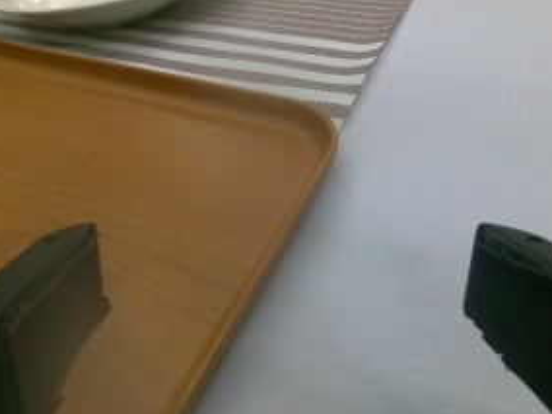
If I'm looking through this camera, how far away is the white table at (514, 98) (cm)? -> 22.8 cm
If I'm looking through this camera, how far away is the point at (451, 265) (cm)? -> 15.6 cm
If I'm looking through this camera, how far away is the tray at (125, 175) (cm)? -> 18.8 cm
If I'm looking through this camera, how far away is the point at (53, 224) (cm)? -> 16.8 cm
